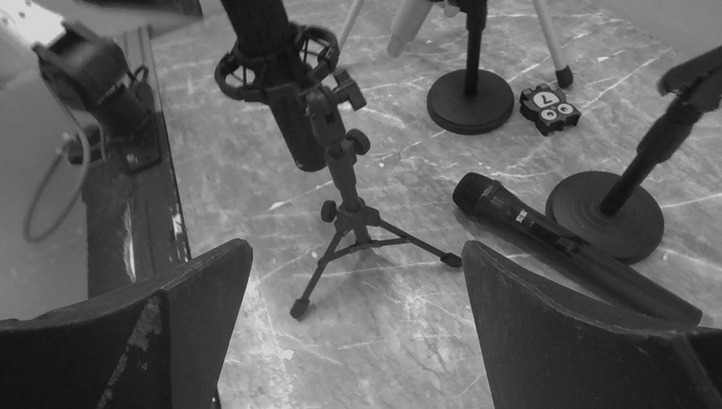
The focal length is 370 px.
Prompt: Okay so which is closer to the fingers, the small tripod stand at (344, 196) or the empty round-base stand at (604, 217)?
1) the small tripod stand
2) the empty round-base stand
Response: 1

